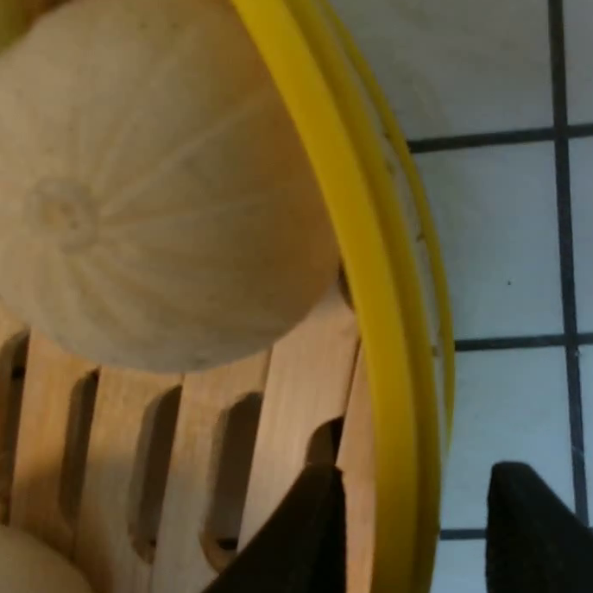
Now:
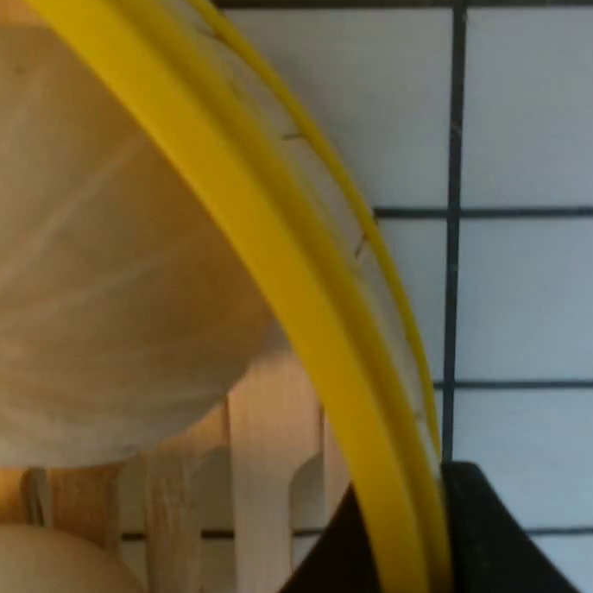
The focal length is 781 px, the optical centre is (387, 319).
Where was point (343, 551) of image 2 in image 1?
on the gripper
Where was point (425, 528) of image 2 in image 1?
on the gripper
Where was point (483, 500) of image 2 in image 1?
on the gripper
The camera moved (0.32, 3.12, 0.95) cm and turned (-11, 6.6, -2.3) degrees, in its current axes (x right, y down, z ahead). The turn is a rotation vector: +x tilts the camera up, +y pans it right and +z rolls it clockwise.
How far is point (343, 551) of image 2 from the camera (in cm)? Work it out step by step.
Same point in image 1: it moves with the camera, so can't triangulate
Depth ≈ 8.8 cm
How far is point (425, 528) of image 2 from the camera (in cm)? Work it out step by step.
Same point in image 1: it moves with the camera, so can't triangulate
Depth ≈ 8.2 cm
